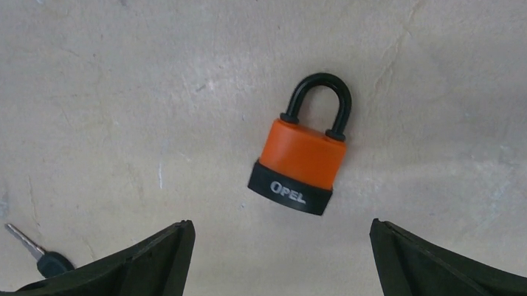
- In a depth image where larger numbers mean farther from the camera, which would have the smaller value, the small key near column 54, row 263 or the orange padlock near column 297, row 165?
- the orange padlock
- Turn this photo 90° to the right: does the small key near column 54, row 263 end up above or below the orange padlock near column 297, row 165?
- above
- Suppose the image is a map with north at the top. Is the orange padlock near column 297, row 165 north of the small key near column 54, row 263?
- yes
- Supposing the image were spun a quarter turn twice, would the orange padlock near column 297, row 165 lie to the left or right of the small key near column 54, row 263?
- left
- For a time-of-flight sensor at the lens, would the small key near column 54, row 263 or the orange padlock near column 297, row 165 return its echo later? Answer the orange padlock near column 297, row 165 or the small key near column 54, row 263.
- the small key
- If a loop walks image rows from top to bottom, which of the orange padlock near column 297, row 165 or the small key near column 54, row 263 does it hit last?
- the small key
